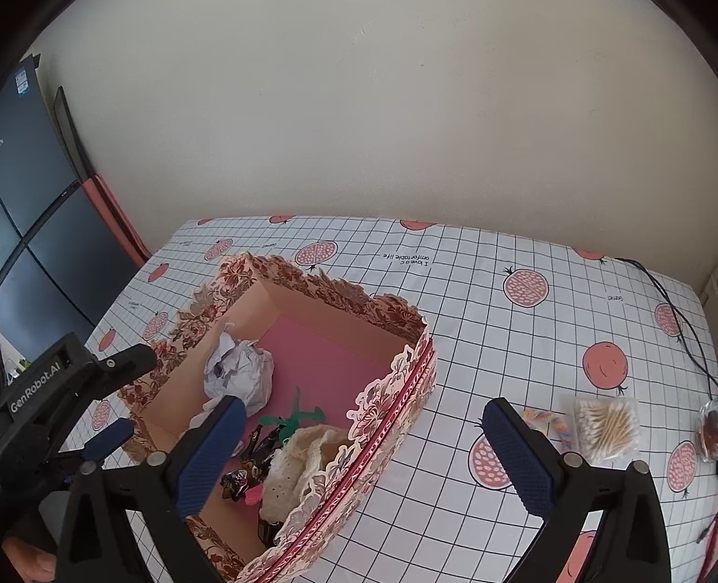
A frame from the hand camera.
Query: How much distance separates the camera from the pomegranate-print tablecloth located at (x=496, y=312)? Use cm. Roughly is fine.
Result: I'd estimate 31 centimetres.
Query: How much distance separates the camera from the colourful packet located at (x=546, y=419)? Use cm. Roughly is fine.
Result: I'd estimate 21 centimetres.
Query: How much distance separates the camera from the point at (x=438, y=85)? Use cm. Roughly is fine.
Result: I'd estimate 33 centimetres.
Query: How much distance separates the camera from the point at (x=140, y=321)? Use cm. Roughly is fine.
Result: I'd estimate 47 centimetres.
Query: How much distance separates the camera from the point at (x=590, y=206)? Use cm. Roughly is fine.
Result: I'd estimate 34 centimetres.
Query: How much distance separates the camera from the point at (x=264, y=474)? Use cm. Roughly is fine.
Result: I'd estimate 21 centimetres.
